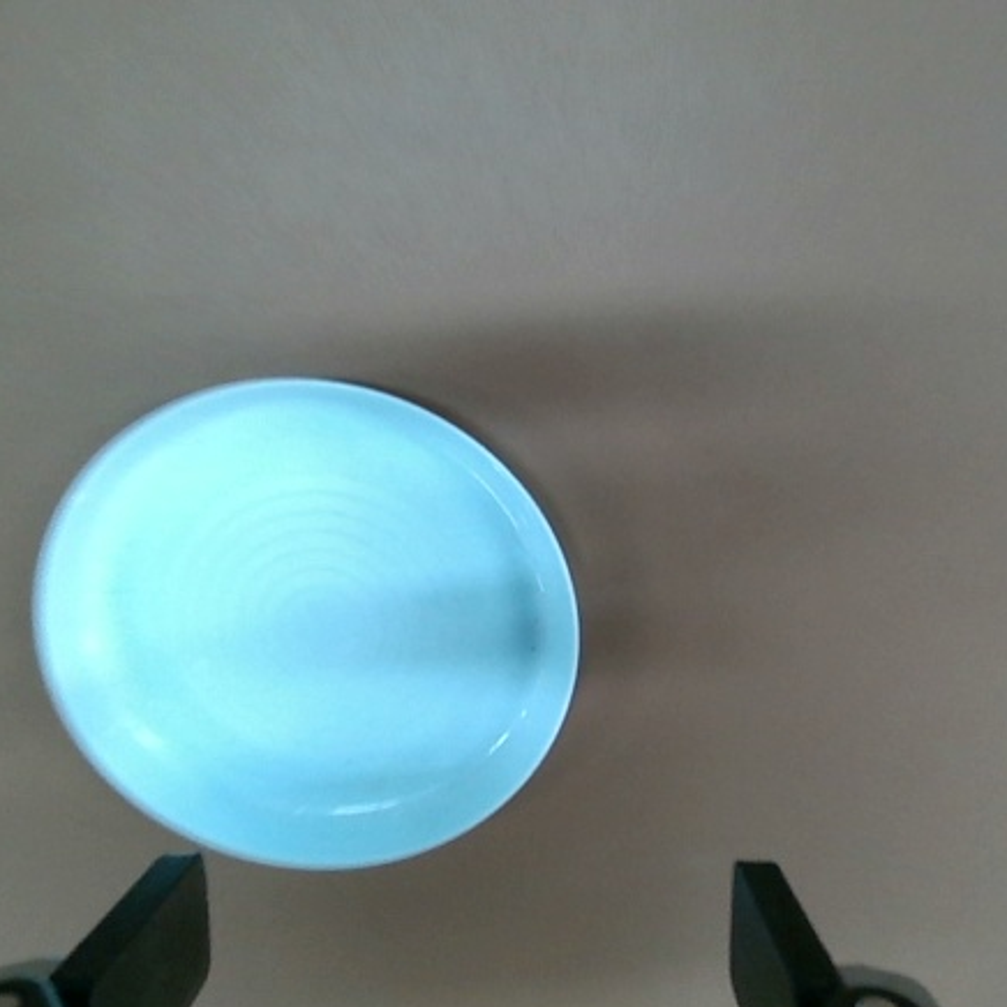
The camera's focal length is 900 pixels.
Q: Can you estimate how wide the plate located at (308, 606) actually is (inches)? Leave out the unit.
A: 7.5
